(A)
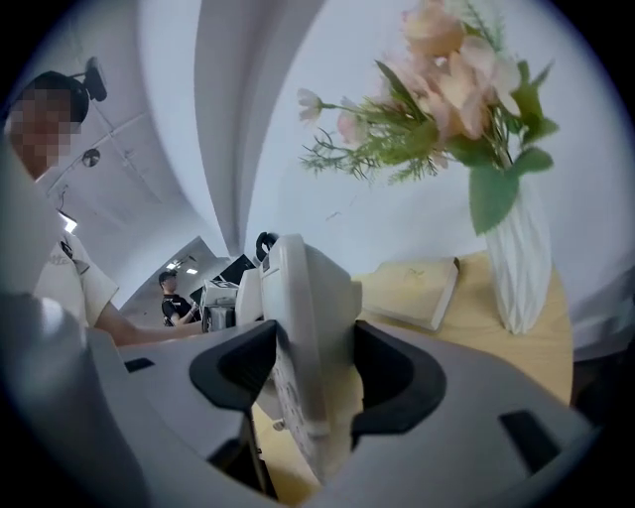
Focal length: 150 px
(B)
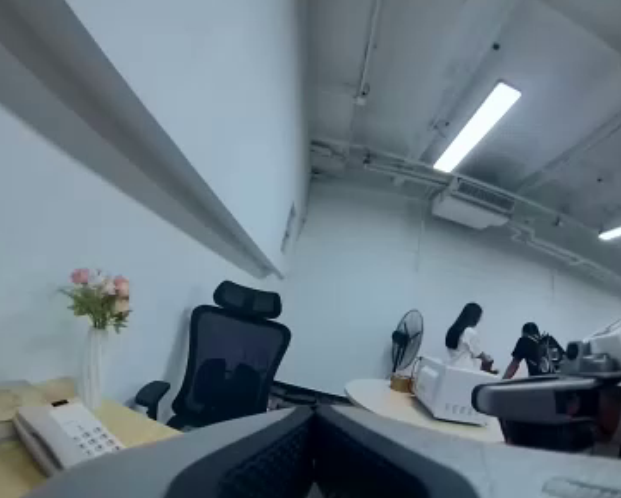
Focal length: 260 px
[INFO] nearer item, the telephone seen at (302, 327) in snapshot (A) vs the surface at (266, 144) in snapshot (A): the telephone seen at (302, 327) in snapshot (A)
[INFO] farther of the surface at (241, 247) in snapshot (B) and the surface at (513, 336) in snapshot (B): the surface at (513, 336) in snapshot (B)
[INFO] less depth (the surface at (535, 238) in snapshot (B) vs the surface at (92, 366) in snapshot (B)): the surface at (92, 366) in snapshot (B)
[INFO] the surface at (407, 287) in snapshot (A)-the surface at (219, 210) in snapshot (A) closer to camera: the surface at (407, 287) in snapshot (A)
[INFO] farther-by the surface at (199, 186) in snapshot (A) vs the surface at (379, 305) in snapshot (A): 37.7 cm
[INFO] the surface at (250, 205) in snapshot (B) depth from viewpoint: 148.7 cm
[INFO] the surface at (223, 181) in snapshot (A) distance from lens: 66.5 cm
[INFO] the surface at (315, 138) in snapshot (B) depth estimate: 293.9 cm
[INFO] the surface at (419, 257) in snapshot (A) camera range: 35.3 cm
